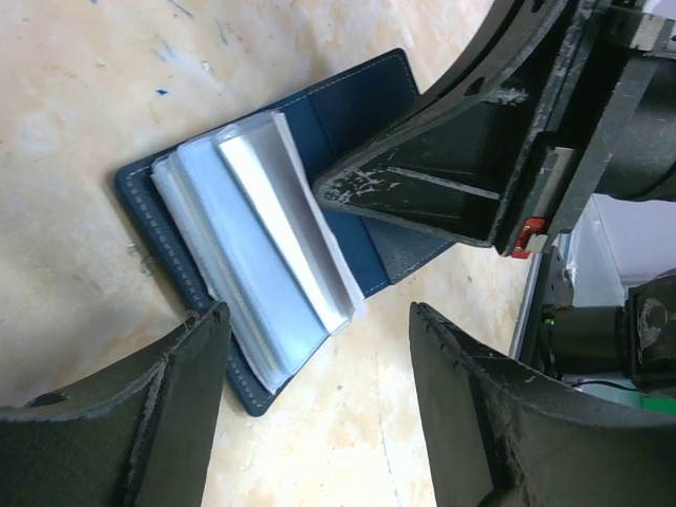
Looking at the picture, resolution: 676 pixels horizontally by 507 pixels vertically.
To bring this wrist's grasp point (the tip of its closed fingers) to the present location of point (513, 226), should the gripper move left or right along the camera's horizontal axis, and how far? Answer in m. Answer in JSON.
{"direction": "right", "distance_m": 0.077}

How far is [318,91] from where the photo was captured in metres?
0.206

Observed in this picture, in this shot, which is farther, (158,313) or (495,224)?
(495,224)

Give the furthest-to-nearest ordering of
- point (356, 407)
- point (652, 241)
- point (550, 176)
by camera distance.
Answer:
1. point (652, 241)
2. point (356, 407)
3. point (550, 176)

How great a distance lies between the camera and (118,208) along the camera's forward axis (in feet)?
0.484

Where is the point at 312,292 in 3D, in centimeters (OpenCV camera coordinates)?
(-1.1, 1.6, 18.9)

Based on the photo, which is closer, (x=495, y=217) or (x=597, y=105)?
(x=597, y=105)

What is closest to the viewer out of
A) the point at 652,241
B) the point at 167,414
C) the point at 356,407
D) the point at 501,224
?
the point at 167,414

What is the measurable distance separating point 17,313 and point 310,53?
7.02 inches

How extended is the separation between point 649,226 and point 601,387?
0.368 m

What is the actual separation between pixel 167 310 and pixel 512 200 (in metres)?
0.139

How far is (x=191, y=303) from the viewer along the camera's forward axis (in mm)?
159

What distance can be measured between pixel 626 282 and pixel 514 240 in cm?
66.8

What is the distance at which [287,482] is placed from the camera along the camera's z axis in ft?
0.618

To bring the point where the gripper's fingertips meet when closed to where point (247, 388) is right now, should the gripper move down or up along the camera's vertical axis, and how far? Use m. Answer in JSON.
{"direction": "down", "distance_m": 0.031}

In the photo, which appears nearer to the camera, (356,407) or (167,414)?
(167,414)

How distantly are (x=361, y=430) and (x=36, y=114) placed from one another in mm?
191

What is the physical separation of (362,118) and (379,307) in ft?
0.329

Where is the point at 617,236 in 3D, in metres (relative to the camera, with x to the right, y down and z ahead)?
(0.413, -0.026, 0.689)

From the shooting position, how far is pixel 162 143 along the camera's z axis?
0.532 ft

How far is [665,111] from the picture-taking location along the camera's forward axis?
0.557 ft

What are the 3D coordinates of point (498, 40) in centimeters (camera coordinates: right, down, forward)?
(6.2, -8.3, 17.9)

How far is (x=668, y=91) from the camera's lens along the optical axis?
0.170m

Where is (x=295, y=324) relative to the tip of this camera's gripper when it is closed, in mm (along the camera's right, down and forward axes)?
(-11, 9, 33)

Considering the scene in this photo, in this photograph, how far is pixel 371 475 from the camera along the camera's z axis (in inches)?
9.03

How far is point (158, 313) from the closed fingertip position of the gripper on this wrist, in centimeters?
5.5

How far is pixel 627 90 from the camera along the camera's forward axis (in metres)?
0.152
